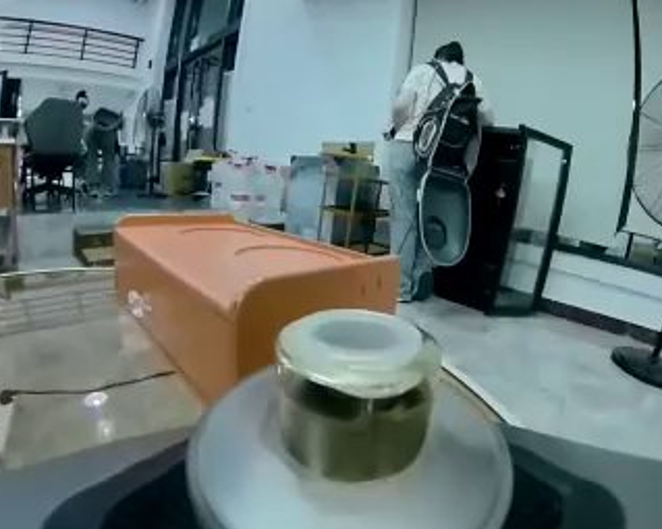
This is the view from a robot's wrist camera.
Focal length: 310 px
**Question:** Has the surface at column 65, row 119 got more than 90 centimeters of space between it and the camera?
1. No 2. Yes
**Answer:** 2

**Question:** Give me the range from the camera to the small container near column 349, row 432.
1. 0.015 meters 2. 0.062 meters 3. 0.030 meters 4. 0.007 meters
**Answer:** 2

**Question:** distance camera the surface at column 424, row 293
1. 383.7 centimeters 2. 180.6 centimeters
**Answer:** 2

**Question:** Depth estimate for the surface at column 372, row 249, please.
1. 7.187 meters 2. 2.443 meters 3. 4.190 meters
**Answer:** 2

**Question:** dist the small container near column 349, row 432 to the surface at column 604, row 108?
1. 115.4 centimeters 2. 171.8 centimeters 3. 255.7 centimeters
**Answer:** 3

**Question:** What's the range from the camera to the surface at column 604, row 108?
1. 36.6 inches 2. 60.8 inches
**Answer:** 2

